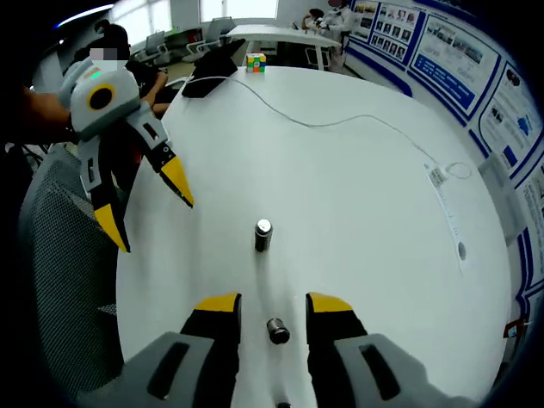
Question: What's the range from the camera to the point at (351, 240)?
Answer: 208mm

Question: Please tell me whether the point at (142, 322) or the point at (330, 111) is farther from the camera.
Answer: the point at (330, 111)

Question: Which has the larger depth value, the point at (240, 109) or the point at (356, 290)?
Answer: the point at (240, 109)

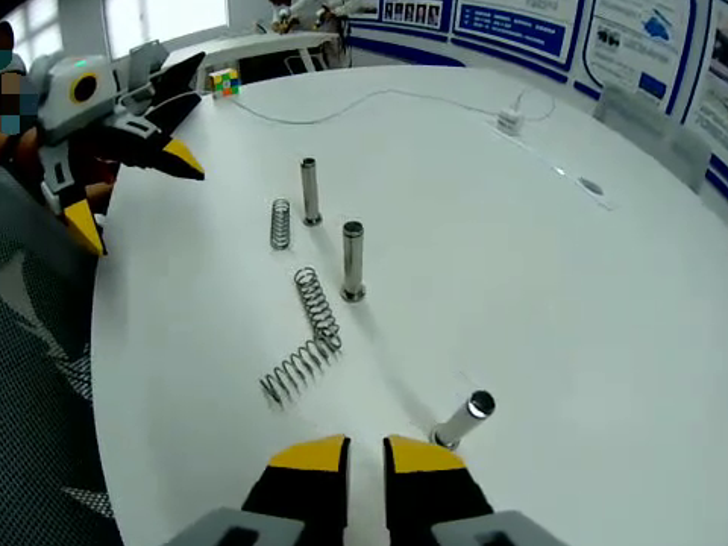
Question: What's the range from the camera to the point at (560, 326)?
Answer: 202mm

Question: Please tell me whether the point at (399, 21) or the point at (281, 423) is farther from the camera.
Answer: the point at (399, 21)

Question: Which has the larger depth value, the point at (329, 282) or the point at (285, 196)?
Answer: the point at (285, 196)

